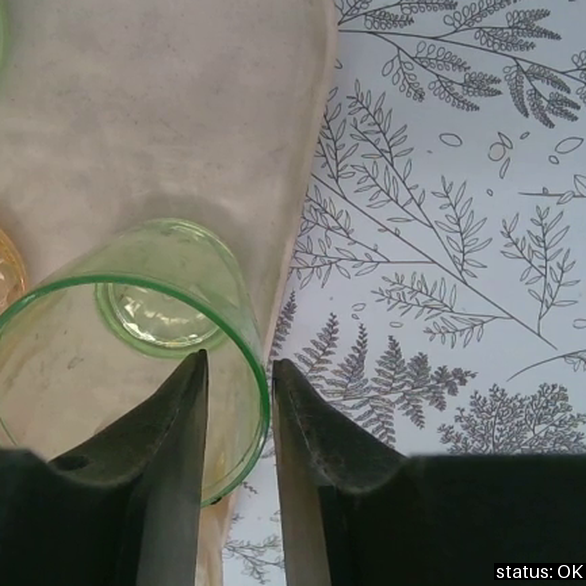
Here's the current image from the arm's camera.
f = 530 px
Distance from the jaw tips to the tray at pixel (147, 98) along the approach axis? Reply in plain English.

I'd say 82 mm.

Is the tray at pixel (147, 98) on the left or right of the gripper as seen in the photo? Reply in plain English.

From what I can see, left.

